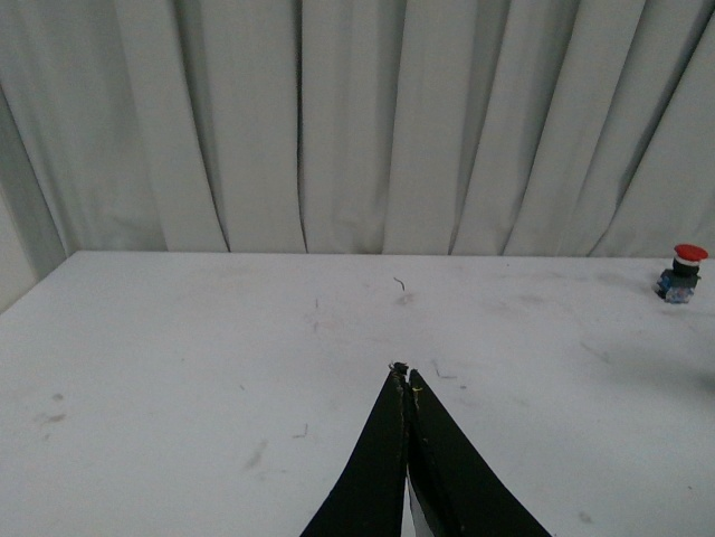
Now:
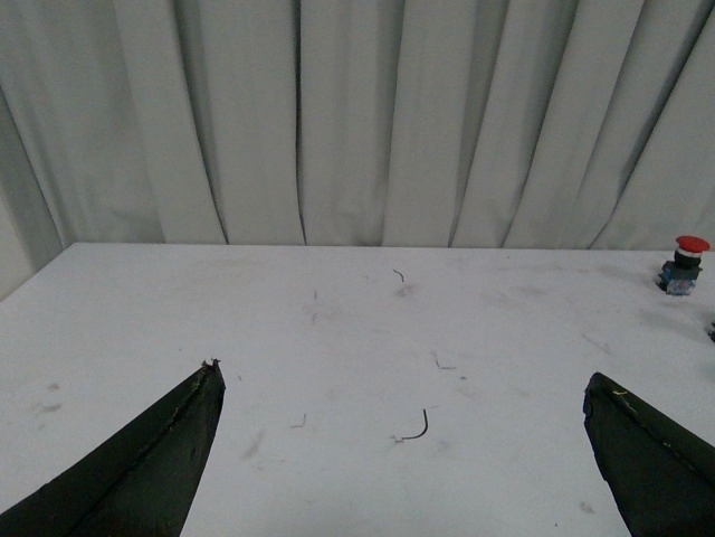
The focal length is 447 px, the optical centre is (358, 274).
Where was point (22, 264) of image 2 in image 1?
[26, 272]
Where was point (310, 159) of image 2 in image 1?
[310, 168]
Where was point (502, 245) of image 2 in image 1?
[502, 253]
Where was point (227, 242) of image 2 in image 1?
[228, 250]
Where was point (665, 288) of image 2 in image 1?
[664, 296]
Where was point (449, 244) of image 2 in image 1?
[450, 252]
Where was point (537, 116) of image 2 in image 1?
[536, 126]
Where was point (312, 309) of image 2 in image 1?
[313, 318]
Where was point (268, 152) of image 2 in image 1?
[270, 162]
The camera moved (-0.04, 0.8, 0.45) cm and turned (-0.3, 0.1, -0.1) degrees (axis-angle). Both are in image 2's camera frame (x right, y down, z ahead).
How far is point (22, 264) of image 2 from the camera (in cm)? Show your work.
Same point in image 1: (26, 272)
Lens distortion: small
With the camera's turn undone = (26, 272) rotated by (0.3, -0.1, 0.1) degrees = (25, 269)
Shift in y = 269 - 264 = 5 px, too small to triangulate
Depth by eye: about 60.6 cm
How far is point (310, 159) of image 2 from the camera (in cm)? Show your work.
Same point in image 1: (310, 168)
Lens distortion: small
With the camera's turn undone = (310, 168) rotated by (0.3, -0.1, 0.1) degrees = (309, 165)
Shift in y = 165 - 159 = 6 px, too small to triangulate
Depth by eye: about 60.7 cm
